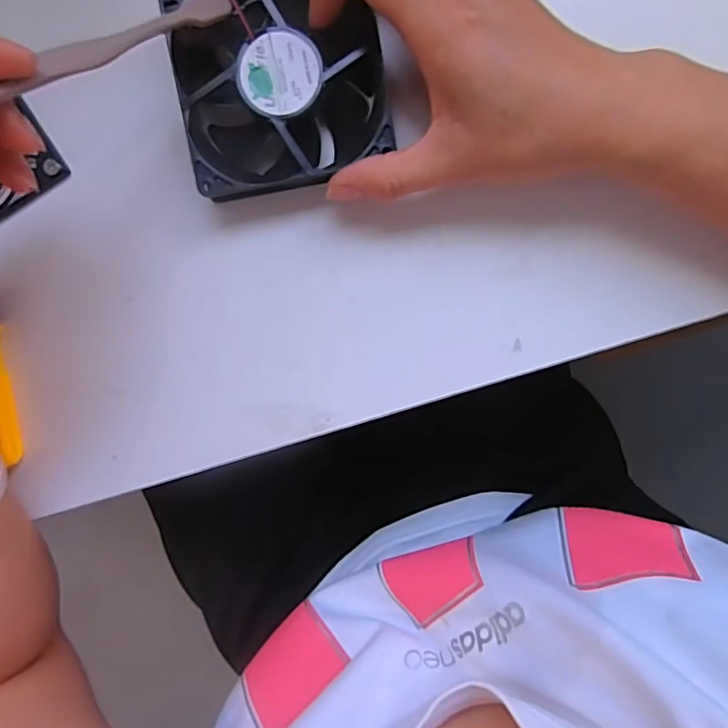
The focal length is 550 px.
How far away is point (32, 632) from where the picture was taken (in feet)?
0.981

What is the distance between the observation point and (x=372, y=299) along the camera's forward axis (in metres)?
0.280

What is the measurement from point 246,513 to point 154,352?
0.862 feet

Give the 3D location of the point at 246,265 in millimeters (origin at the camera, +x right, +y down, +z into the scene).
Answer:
(-61, -50, 277)

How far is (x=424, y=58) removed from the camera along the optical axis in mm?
212

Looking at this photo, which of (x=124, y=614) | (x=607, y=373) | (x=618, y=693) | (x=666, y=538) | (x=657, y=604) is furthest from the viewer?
(x=124, y=614)

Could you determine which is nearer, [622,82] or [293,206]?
[622,82]

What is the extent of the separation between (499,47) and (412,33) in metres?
0.033

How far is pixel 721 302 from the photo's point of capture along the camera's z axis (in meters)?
0.277

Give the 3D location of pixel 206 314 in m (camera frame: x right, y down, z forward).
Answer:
(-0.082, -0.026, 0.283)

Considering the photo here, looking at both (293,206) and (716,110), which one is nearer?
(716,110)

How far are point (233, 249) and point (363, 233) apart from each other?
0.219ft

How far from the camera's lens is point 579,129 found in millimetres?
216

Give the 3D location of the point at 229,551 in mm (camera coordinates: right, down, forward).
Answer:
(-126, 174, 510)

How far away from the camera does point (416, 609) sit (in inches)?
11.51

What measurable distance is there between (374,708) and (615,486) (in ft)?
1.004

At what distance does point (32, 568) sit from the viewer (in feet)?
0.946

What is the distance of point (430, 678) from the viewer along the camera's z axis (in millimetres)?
265

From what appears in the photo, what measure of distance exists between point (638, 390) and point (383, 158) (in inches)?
16.03

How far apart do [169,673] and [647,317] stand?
978 millimetres

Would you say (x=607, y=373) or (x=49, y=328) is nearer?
(x=49, y=328)

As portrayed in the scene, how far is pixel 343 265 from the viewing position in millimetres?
277

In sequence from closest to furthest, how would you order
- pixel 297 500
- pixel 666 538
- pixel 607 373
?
pixel 666 538, pixel 297 500, pixel 607 373
